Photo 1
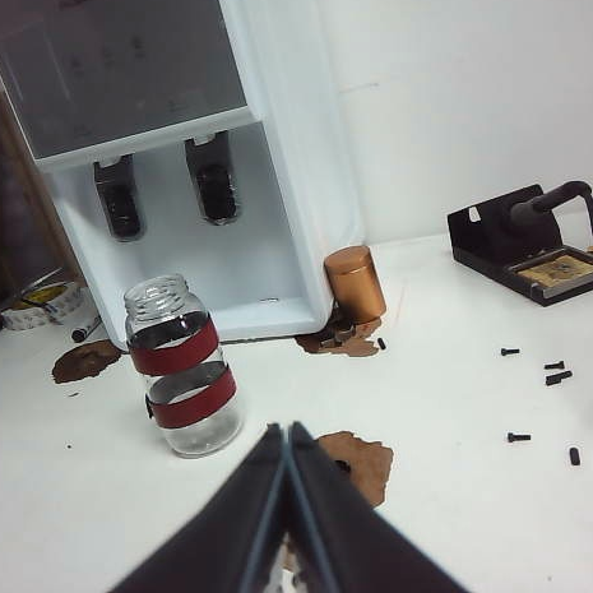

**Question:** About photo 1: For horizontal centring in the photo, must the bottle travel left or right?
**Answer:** right

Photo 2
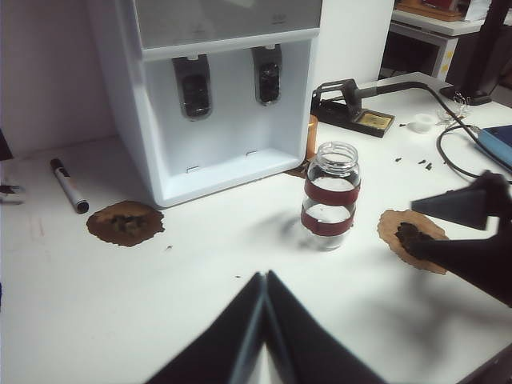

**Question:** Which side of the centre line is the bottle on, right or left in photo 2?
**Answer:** right

